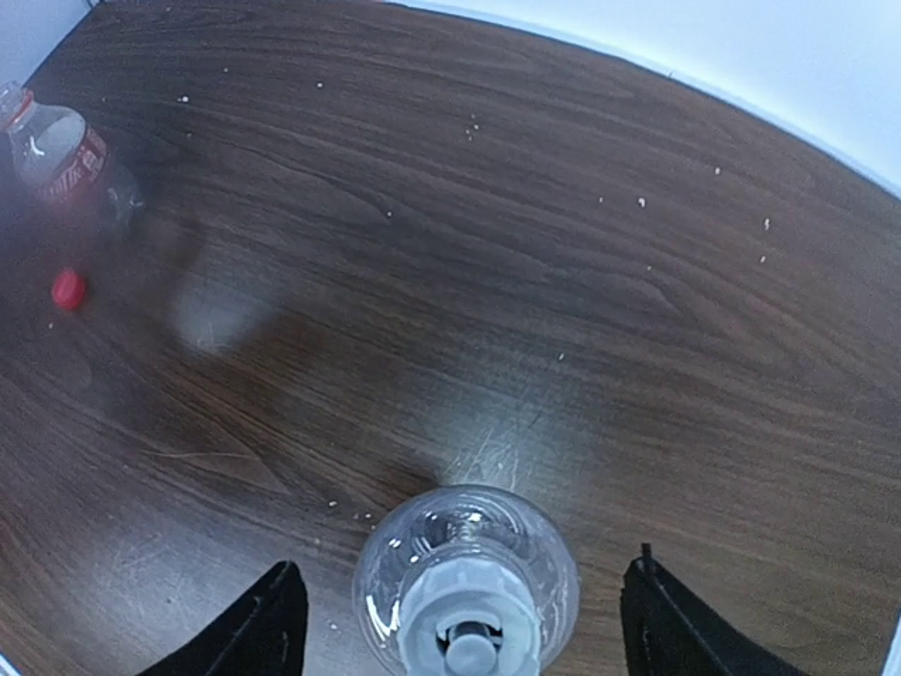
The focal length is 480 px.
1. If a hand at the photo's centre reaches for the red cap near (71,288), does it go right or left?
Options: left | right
left
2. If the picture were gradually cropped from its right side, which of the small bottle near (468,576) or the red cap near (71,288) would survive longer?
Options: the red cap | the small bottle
the red cap
